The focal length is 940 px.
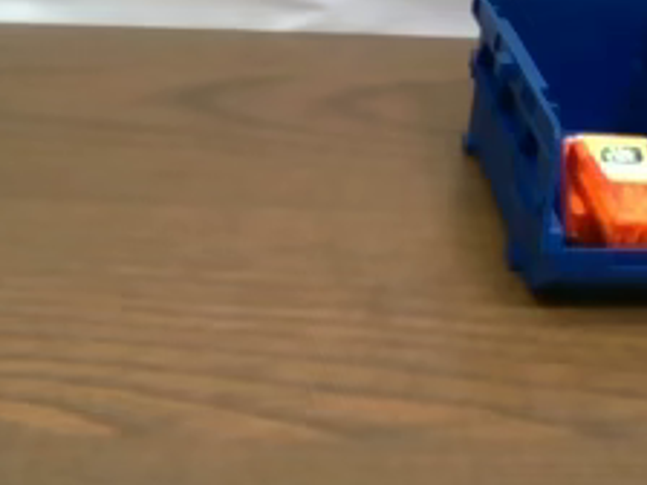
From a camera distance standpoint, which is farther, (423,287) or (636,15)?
(636,15)

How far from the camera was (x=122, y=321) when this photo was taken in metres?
0.368

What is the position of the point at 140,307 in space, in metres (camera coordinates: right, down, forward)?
(-0.074, 0.026, 0.375)

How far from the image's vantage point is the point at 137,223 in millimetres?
423

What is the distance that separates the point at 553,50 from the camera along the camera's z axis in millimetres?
481

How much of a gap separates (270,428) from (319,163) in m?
0.182

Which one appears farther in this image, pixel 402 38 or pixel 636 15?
pixel 402 38

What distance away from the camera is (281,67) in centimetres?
56.2

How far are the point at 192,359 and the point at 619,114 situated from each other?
0.275 m

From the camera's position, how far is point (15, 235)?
0.408 m

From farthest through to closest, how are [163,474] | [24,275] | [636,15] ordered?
[636,15] → [24,275] → [163,474]

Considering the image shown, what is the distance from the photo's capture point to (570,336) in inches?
14.86

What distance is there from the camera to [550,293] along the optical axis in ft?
1.311

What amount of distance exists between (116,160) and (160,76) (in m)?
0.098

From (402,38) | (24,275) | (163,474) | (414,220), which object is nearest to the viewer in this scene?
(163,474)

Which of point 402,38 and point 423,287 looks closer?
point 423,287

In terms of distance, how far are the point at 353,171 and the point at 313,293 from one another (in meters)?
0.101

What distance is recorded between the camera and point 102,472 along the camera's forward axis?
0.306m

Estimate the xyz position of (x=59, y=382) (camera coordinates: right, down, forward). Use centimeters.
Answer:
(-9.6, 5.0, 33.8)

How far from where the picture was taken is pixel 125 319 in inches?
14.54

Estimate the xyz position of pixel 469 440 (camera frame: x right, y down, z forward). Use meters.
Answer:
(0.050, 0.068, 0.330)

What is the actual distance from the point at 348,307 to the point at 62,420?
0.122 m

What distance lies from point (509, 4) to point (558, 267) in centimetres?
15.9
